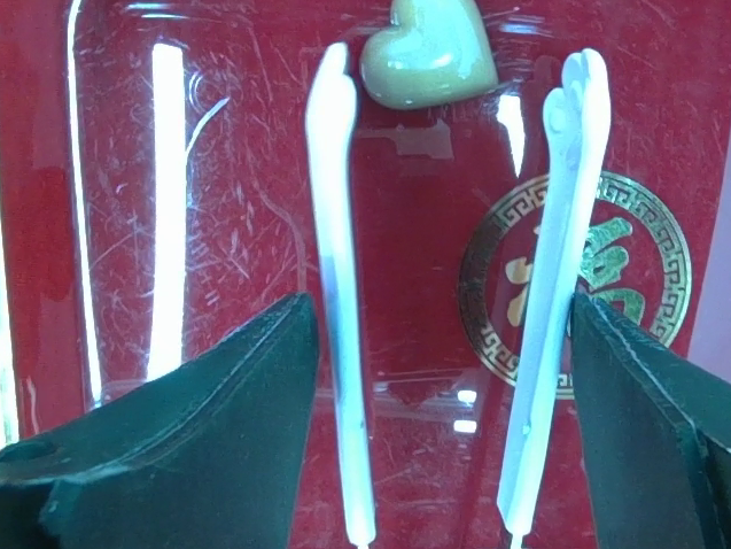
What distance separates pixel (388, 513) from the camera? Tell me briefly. The distance between the lens and pixel (388, 513) is 18.4 cm.
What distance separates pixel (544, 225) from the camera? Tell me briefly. The distance between the lens and pixel (544, 225) is 15.9 cm.
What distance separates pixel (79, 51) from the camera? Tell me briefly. The distance between the lens and pixel (79, 51) is 15.7 cm.
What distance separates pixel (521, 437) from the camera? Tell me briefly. The distance between the lens and pixel (521, 437) is 16.3 cm.
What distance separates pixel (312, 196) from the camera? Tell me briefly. The distance between the lens and pixel (312, 196) is 15.7 cm.
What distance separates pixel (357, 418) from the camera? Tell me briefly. The distance between the lens and pixel (357, 418) is 16.8 cm.
